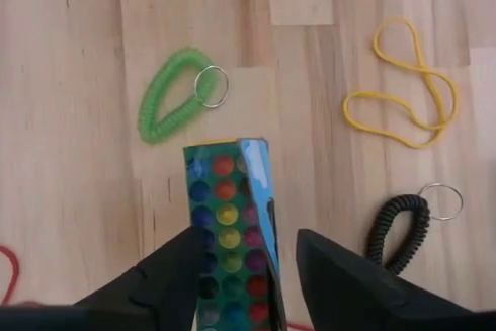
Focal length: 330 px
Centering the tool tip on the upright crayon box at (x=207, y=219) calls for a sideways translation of 16 millimeters left.
